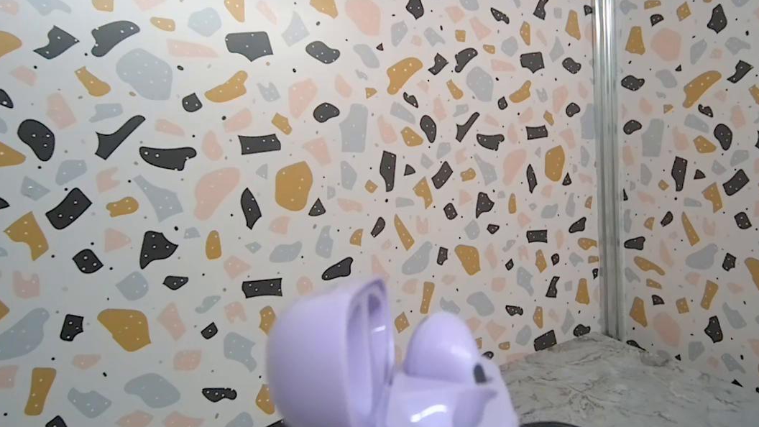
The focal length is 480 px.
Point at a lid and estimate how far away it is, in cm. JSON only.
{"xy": [331, 344], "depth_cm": 7.6}
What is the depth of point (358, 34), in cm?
71.7
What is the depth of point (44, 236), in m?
0.538
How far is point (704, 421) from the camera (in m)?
0.659
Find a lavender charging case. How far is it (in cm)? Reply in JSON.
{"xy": [432, 412], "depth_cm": 7.8}
